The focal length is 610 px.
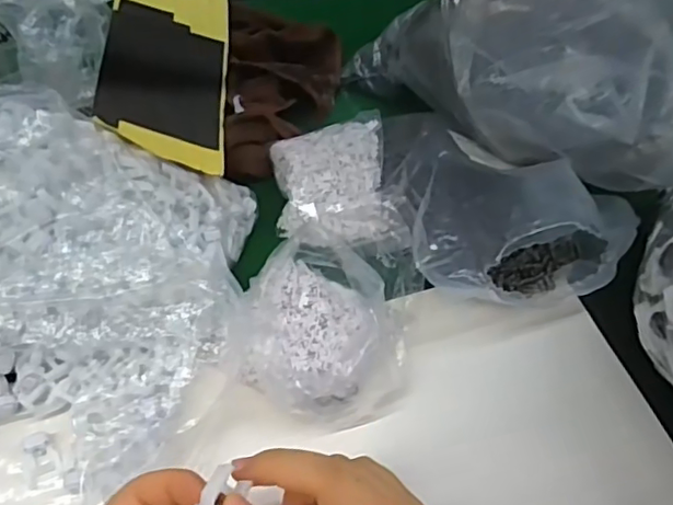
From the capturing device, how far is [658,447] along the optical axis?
1.274 ft

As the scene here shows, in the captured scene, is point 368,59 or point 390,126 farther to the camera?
point 368,59

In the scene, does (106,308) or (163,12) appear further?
(163,12)

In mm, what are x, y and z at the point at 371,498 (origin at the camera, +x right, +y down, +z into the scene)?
(15, 103, 253)

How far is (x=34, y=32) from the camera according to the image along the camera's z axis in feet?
1.519

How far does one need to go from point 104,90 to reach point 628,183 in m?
0.381

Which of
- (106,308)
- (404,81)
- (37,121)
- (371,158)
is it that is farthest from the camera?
(404,81)

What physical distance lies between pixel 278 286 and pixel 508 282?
6.32 inches

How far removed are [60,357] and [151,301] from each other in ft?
0.217

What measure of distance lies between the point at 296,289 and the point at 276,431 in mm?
100

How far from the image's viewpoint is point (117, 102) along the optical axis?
441 mm

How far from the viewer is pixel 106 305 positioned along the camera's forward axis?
352mm

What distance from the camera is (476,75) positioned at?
1.382 ft

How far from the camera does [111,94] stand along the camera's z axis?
1.463 ft

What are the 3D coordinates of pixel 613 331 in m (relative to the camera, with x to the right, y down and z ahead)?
(0.191, 0.055, 0.428)

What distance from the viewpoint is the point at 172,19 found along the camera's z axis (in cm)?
53.6

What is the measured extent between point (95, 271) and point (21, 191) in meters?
0.084

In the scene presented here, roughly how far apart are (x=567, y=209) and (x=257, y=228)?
0.748 ft

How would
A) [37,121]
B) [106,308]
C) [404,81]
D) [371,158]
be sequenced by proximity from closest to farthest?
[106,308]
[37,121]
[371,158]
[404,81]

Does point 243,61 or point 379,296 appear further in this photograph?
point 243,61

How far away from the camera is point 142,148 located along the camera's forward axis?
0.426 m

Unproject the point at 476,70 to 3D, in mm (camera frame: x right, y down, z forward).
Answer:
(94, -121, 420)

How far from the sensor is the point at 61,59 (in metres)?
0.469
